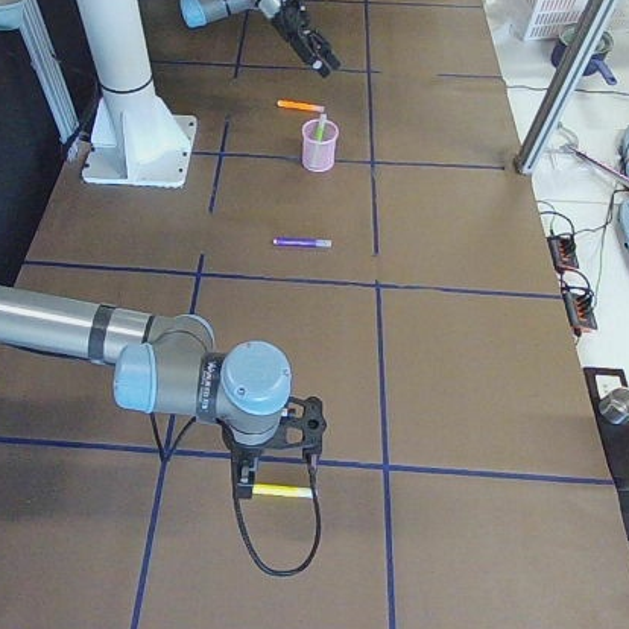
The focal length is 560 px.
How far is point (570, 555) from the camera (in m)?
0.923
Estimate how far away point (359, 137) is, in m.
1.519
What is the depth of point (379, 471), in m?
1.002
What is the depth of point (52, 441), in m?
1.033
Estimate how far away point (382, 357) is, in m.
1.131
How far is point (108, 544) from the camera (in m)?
0.932
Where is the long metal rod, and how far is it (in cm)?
(591, 161), 158.7 cm
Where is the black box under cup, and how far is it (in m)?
(626, 447), 1.065 m
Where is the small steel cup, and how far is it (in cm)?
(617, 407), 107.6 cm
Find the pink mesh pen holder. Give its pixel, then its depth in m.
(318, 146), 1.408 m
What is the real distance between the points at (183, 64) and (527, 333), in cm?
124.4
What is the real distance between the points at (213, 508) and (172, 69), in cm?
129.6
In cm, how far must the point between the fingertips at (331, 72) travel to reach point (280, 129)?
30.0
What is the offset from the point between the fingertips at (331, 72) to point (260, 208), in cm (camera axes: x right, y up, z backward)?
-16.3, -29.3, -10.0
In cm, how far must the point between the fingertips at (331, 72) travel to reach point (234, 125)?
37.1
